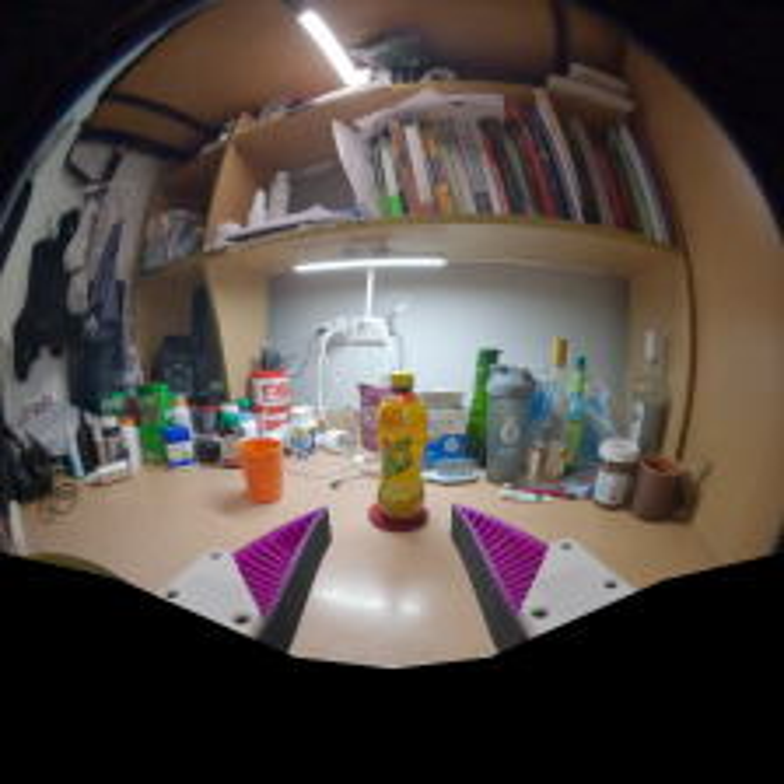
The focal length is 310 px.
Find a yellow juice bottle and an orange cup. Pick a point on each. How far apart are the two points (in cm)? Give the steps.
Yellow juice bottle: at (400, 414), depth ≈ 37.8 cm
Orange cup: at (264, 460), depth ≈ 43.2 cm
Offset across the image ≈ 22.1 cm
Depth offset = 43.2 - 37.8 = 5.4 cm
Straight-line distance = √(offset across the image² + depth offset²) = √(22.1² + 5.4²) = 22.8 cm
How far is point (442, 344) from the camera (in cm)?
82.4
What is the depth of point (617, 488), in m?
0.392
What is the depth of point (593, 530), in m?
0.353
